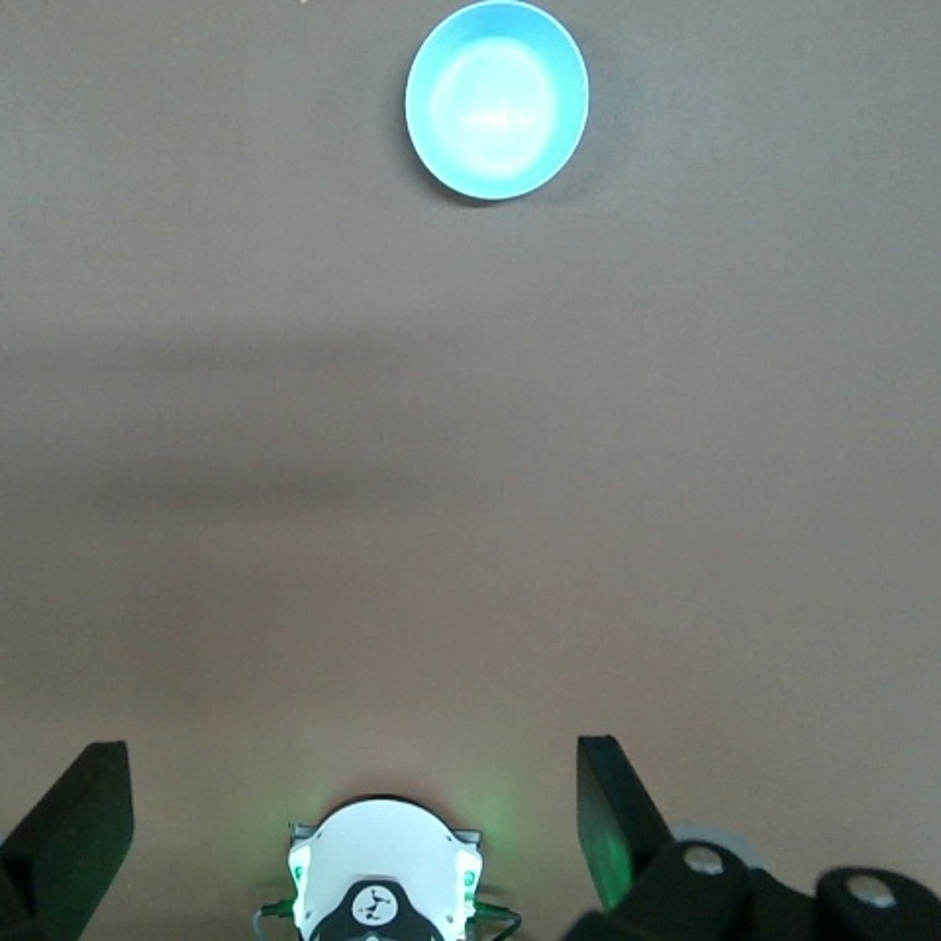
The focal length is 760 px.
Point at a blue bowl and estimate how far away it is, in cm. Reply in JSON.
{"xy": [498, 100], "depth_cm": 53.5}
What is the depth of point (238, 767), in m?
0.733
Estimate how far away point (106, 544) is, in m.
0.662
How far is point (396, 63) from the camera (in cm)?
53.3
